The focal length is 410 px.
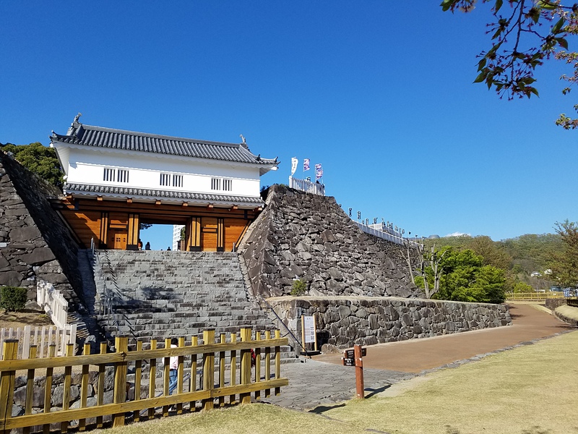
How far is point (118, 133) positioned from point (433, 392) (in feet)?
74.0

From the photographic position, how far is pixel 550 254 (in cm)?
2545

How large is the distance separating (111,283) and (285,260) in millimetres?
7857

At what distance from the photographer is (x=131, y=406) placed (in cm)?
484

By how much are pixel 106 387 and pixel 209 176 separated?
58.0 ft

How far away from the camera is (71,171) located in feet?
65.7

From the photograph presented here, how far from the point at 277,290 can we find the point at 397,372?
8737 millimetres

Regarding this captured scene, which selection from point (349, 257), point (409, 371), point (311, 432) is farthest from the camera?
point (349, 257)

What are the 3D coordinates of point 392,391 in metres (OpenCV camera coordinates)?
(1.83, 3.08, 7.19)

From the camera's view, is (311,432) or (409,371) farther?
(409,371)

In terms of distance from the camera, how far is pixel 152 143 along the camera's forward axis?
23.7 metres

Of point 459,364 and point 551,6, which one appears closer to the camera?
point 551,6

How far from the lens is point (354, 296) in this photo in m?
18.0

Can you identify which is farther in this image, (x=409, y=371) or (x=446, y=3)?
(x=409, y=371)

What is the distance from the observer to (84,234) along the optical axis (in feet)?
65.1

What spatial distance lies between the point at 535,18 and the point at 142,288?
575 inches

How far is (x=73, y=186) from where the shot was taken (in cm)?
1966

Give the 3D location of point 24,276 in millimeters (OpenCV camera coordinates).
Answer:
(-7910, 1785, 12211)

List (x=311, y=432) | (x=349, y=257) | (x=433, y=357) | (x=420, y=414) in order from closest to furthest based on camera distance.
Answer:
(x=311, y=432)
(x=420, y=414)
(x=433, y=357)
(x=349, y=257)

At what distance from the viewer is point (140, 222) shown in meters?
21.9

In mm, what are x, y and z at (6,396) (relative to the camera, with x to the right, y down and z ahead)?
(-2874, 1829, 4152)

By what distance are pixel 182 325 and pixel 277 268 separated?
7174mm

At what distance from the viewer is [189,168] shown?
74.3 ft
